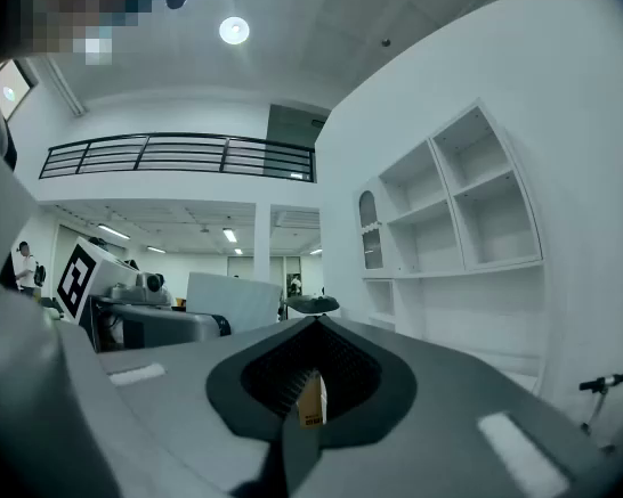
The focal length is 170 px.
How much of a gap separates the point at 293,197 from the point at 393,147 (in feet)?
5.37

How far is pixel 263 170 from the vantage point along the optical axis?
8.906 feet

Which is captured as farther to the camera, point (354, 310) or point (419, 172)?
point (354, 310)

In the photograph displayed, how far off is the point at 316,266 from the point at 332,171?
4.71m

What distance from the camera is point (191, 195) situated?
2.05 meters

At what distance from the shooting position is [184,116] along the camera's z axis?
7.753ft

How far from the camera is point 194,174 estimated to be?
2070mm

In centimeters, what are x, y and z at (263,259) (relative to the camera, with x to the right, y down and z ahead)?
(-63.2, 13.7, 222.4)

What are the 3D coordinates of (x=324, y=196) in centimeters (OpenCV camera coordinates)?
(18.0, -73.6, 234.0)

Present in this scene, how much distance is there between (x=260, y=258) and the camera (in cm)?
221.6

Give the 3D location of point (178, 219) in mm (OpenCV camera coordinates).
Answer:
(-2428, -499, 2714)

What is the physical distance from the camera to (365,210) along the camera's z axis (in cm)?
111.3

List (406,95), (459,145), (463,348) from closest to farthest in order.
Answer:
(459,145) → (463,348) → (406,95)

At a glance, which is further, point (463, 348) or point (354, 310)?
point (354, 310)

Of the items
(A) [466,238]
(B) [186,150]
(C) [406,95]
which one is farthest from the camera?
(B) [186,150]

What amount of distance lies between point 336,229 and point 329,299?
81.2 cm

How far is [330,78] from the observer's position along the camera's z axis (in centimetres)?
252.6

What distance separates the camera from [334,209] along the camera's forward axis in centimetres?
203.4

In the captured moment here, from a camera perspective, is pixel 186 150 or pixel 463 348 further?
pixel 186 150

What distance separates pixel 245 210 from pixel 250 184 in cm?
45.4

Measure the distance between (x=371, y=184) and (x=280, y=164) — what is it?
2.27 meters

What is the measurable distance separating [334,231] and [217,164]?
219.5cm

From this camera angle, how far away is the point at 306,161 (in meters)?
2.94
